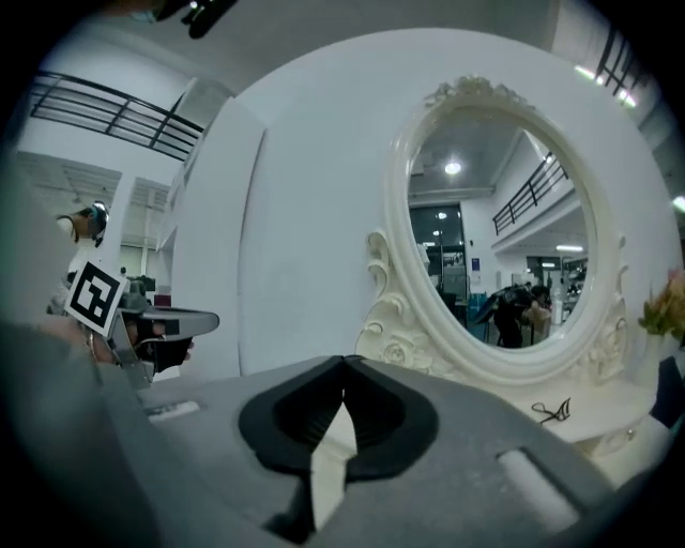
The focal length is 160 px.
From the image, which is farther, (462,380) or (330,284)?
(330,284)

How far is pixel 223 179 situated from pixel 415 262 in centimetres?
73.3

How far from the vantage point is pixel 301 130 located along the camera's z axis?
0.511m

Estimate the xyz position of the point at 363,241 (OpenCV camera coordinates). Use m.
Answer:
(0.046, -0.073, 0.369)

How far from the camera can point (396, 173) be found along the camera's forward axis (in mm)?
288

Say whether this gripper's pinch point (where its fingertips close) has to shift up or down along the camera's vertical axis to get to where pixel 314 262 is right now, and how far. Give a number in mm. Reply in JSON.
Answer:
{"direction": "up", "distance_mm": 80}

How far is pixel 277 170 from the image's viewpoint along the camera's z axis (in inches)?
21.34

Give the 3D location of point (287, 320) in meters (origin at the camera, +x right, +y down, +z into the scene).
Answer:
(-0.168, 0.143, 0.456)

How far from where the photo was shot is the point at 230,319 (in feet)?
1.783

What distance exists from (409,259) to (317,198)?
0.321 metres

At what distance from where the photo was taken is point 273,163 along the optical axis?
1.845 ft

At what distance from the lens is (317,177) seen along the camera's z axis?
449 mm

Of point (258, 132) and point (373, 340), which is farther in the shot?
point (258, 132)

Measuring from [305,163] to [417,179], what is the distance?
378 mm

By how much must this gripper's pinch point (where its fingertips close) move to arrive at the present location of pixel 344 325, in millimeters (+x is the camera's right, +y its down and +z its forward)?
(8, 74, 268)

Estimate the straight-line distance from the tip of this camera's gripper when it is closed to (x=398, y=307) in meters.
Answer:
0.201

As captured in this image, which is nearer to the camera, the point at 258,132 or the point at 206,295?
the point at 206,295

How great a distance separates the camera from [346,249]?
0.388 metres

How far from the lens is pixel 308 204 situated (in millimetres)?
453

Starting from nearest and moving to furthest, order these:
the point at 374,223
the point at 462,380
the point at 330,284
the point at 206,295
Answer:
1. the point at 462,380
2. the point at 374,223
3. the point at 330,284
4. the point at 206,295

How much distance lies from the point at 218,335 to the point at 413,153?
0.816 meters

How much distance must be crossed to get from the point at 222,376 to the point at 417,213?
83.6cm

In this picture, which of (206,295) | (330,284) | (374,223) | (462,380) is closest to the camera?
(462,380)

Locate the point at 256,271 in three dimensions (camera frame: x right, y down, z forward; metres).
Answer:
(-0.313, -0.005, 0.538)

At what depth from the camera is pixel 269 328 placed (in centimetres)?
49.0

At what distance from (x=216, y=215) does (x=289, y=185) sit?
30.0cm

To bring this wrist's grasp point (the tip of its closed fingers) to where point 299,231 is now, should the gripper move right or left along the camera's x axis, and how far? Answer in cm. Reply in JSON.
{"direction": "left", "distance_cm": 12.5}
